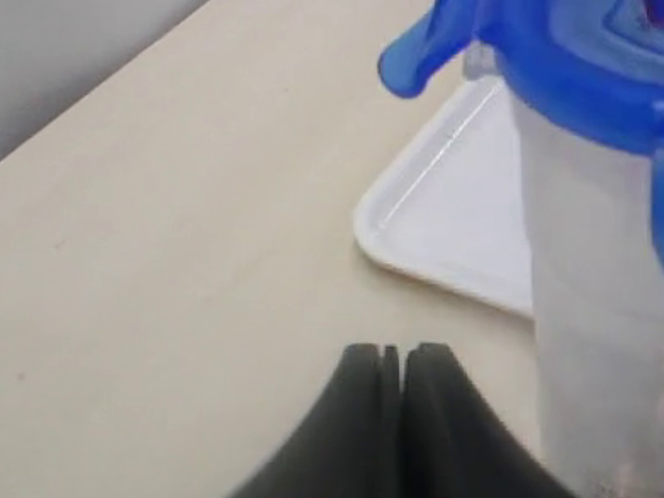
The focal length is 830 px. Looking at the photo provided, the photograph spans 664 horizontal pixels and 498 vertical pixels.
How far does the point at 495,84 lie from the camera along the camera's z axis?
412 mm

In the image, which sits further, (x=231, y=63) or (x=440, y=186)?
(x=231, y=63)

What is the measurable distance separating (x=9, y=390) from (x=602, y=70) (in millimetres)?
279

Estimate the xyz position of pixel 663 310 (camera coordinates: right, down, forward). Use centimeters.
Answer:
(5.6, 1.0, 13.9)

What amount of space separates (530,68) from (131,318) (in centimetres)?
25.5

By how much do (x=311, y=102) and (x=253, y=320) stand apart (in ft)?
0.48

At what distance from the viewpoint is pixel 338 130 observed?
1.347 ft

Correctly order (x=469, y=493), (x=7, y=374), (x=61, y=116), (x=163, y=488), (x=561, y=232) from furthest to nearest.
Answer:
1. (x=61, y=116)
2. (x=7, y=374)
3. (x=163, y=488)
4. (x=561, y=232)
5. (x=469, y=493)

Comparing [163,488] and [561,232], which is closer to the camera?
[561,232]

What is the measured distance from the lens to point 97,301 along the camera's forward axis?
355mm

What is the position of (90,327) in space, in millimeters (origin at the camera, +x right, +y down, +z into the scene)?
(-95, 31, 346)

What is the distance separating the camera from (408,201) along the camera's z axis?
362 millimetres

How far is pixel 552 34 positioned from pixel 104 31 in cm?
40.4

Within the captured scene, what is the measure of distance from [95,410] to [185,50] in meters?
0.25

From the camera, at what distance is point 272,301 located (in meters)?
0.34

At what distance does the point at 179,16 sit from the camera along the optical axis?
0.53 m

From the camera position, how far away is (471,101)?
1.324 feet

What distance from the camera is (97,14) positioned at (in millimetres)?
477

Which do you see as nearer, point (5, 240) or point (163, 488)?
point (163, 488)

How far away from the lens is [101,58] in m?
0.49

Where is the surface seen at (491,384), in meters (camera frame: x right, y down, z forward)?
(0.055, 0.047, 0.289)

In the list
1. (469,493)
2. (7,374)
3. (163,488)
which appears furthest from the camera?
(7,374)

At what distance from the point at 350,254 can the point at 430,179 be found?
2.14 inches
